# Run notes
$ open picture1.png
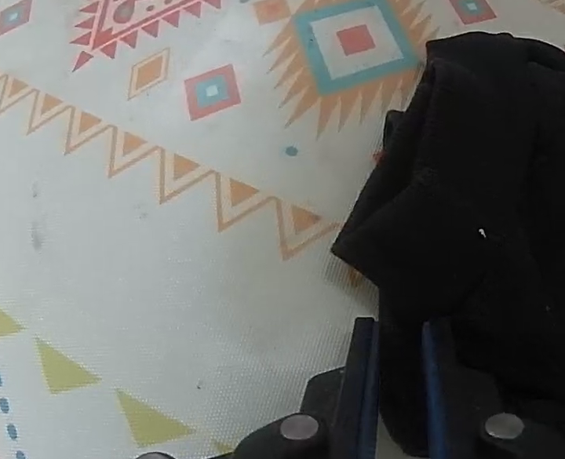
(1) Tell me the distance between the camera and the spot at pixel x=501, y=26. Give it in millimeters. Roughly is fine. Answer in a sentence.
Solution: It's roughly 173 millimetres from the lens.
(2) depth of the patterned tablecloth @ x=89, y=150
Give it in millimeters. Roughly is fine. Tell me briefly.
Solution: About 153 millimetres from the camera.
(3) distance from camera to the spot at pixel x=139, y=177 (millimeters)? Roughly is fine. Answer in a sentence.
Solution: It's roughly 149 millimetres from the lens.
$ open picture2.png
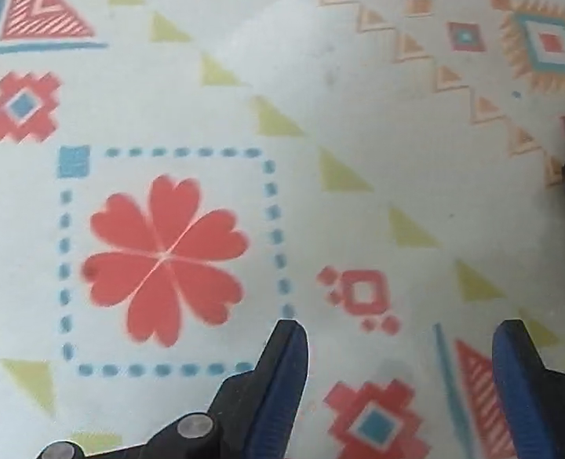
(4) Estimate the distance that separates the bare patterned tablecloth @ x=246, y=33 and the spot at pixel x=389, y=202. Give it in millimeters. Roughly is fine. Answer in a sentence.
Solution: I get 89 millimetres.
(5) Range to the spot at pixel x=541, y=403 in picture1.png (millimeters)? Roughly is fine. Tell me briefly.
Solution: Approximately 110 millimetres.
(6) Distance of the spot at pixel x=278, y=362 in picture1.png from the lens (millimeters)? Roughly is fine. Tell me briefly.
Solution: About 128 millimetres from the camera.
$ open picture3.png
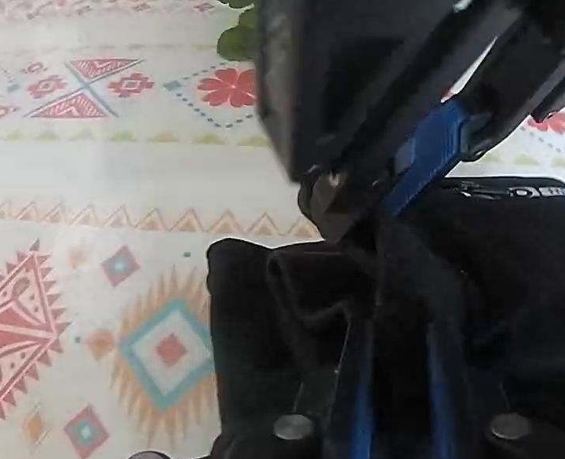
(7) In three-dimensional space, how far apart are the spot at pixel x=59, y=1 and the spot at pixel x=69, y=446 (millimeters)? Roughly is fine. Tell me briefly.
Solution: Straight line: 473 millimetres.
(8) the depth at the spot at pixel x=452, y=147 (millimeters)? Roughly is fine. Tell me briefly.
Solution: Approximately 123 millimetres.
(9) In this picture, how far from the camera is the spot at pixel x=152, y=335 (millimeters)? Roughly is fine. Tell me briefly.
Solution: About 220 millimetres.
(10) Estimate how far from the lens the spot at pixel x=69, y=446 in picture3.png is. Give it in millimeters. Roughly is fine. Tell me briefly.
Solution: About 183 millimetres.
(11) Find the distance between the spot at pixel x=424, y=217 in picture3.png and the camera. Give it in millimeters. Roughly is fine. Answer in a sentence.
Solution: It's roughly 179 millimetres from the lens.
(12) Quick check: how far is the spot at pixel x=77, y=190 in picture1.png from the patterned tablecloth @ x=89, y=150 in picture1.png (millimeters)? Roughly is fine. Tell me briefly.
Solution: Approximately 15 millimetres.
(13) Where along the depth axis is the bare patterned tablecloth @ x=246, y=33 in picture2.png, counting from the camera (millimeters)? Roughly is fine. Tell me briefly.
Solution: 183 millimetres.
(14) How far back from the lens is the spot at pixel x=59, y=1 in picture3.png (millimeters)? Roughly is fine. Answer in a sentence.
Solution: I'd estimate 465 millimetres.
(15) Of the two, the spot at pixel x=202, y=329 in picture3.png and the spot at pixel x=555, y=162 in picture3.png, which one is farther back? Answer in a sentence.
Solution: The spot at pixel x=555, y=162 in picture3.png is further.
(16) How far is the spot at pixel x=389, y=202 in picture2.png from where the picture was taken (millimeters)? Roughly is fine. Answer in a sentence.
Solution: The depth is 167 millimetres.
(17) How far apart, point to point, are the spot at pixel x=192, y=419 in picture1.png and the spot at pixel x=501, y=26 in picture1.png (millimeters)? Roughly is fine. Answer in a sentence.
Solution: It comes to 185 millimetres.
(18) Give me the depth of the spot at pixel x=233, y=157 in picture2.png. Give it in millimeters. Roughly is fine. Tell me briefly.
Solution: Close to 164 millimetres.
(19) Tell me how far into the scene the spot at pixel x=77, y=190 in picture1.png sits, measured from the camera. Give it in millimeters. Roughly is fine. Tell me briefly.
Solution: 148 millimetres, roughly.
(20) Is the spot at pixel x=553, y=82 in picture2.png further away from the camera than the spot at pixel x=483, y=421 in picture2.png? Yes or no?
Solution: yes
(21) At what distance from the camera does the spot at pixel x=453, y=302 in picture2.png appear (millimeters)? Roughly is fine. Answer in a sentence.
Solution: I'd estimate 157 millimetres.
